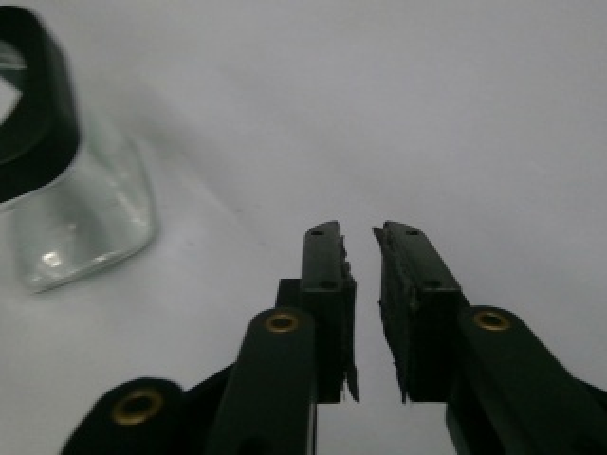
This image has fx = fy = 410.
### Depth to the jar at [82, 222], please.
Approximately 20.7 cm.

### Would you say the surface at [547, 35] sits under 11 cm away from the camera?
no

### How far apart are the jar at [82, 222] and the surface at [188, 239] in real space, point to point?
They're about 5.4 cm apart.

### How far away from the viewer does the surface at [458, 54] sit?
The surface at [458, 54] sits about 23.7 cm away.

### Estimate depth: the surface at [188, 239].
The depth is 20.1 cm.

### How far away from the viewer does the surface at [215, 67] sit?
24.5 cm, roughly.

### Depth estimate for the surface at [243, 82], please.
That's 23.8 cm.

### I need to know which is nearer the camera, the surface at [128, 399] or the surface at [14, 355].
The surface at [128, 399] sits closer.

